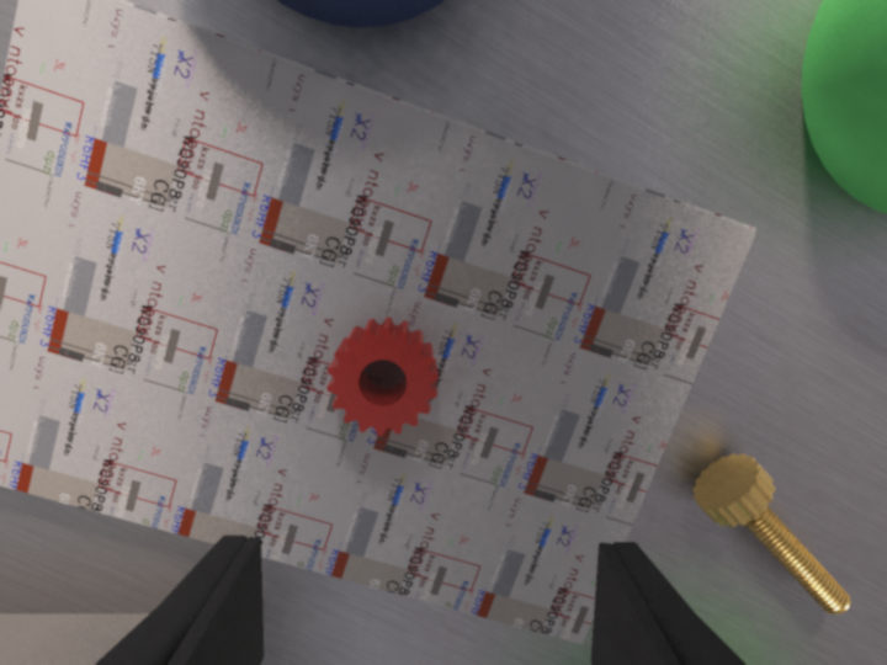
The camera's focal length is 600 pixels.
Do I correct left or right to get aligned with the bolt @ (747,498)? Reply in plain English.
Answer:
Pretty sure it's right.
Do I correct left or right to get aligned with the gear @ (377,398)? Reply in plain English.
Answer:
Pretty sure it's left.
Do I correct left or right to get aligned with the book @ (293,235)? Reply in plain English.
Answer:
Pretty sure it's left.
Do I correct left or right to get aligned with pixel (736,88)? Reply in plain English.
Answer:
Pretty sure it's right.
